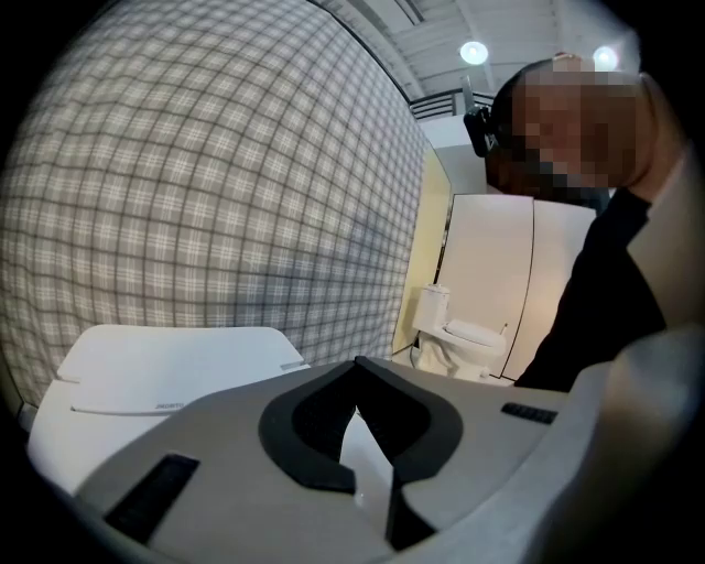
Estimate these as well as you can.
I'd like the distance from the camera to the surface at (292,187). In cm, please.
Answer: Roughly 42.2 centimetres from the viewpoint.
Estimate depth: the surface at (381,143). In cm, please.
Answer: The depth is 65.3 centimetres.
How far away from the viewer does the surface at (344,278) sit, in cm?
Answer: The surface at (344,278) sits about 66.6 centimetres away.
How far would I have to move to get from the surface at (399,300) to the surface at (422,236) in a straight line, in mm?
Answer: Best guess: 535 millimetres.
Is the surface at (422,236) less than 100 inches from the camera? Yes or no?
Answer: yes
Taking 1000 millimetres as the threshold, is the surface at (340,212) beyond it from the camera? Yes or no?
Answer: no
